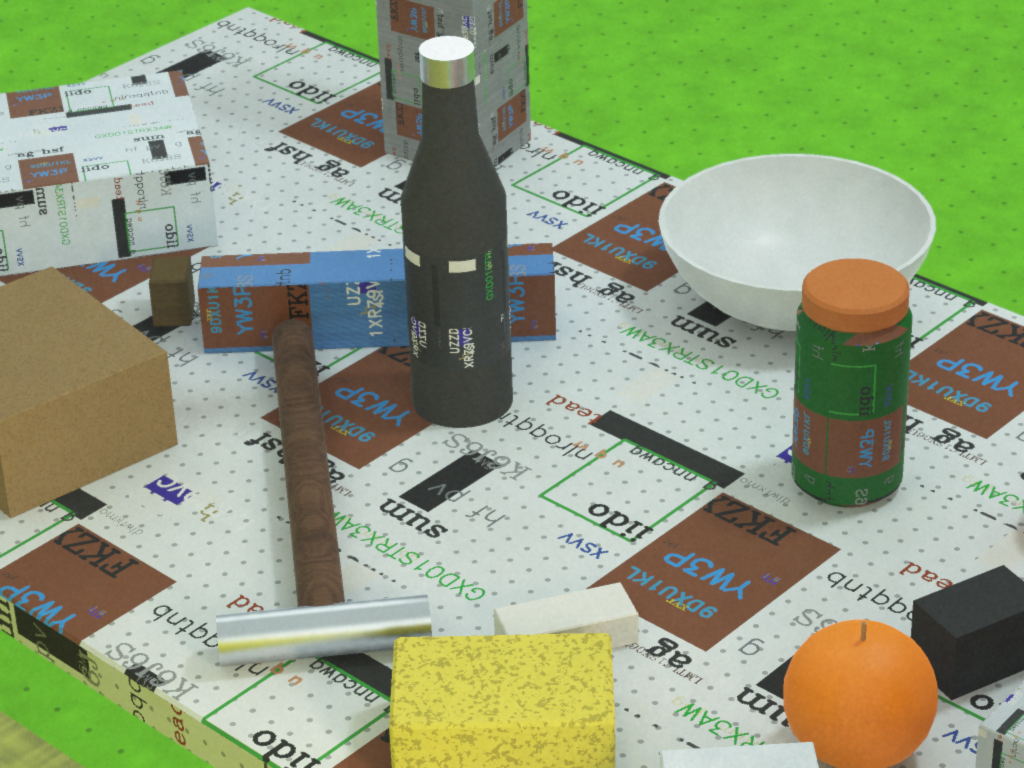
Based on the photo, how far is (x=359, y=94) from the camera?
1.95 m

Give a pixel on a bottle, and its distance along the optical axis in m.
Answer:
[455, 252], 1.525 m

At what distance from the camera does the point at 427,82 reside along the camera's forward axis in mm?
1489

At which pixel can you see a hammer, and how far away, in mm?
[313, 542], 1457 mm

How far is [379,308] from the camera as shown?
64.99 inches

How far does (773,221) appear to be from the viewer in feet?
5.72

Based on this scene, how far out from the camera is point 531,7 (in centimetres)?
402.5

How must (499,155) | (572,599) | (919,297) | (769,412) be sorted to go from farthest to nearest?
(499,155) → (919,297) → (769,412) → (572,599)

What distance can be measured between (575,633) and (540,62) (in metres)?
2.58

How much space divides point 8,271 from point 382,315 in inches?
10.44

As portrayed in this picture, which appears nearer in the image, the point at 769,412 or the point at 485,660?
the point at 485,660

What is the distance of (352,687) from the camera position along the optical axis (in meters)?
1.39

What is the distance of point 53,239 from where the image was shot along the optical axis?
1.75 m

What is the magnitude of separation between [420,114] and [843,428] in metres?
0.48

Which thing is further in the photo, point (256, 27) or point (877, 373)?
point (256, 27)

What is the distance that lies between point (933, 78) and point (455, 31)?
211.1cm

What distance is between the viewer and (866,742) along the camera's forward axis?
1.29 meters

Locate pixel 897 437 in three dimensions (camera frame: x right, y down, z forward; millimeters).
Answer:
(212, 29, 1494)

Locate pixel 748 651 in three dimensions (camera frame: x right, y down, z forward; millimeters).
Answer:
(123, 139, 1409)
